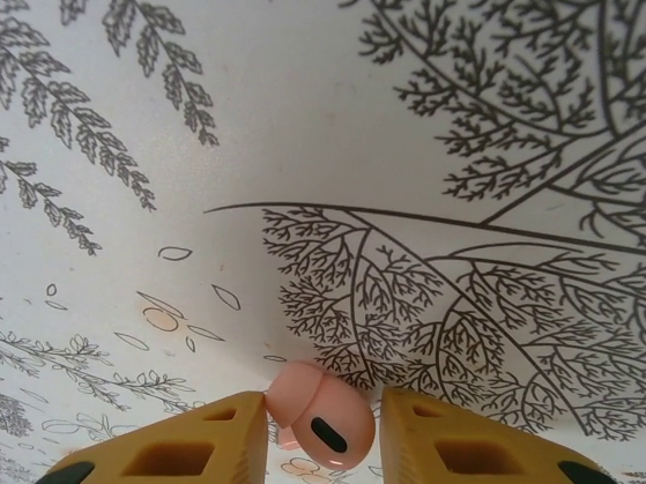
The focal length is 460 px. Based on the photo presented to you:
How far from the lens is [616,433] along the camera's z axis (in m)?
0.083

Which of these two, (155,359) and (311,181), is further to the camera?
(155,359)

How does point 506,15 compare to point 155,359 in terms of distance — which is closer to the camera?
point 506,15

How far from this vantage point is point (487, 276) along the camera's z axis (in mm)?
65

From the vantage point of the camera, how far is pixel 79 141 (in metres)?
0.066

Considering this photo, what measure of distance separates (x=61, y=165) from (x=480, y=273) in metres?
0.065

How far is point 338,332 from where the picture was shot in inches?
3.20

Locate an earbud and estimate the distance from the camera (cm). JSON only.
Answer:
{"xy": [314, 429], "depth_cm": 8.2}

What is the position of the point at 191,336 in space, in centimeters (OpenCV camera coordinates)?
(-2.7, 2.0, 9.4)

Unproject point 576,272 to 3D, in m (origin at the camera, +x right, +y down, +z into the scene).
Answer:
(0.034, 0.004, 0.061)

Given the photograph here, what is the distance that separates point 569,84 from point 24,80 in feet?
0.219

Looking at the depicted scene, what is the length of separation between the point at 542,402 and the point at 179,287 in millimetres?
69

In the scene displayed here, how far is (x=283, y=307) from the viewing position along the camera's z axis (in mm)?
80

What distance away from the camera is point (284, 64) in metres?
0.051

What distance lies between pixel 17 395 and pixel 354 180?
0.140 metres

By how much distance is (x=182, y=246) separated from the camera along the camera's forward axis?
0.248 ft

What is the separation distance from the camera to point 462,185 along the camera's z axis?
56mm

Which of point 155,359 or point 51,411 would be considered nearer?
point 155,359
